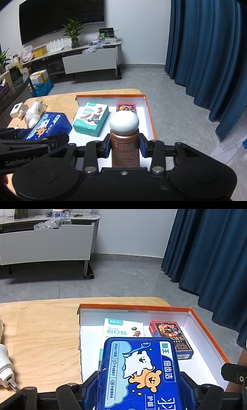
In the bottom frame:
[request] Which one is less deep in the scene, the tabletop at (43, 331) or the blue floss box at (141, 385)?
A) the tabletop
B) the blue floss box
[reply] B
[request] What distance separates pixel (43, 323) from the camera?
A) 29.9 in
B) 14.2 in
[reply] B
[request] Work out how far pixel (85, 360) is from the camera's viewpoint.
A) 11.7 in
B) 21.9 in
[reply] A
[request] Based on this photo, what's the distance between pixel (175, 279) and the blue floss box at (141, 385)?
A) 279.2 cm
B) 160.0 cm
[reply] B
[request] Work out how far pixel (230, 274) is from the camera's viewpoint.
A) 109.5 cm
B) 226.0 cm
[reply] A
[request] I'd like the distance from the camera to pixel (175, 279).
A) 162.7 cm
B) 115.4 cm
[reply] A
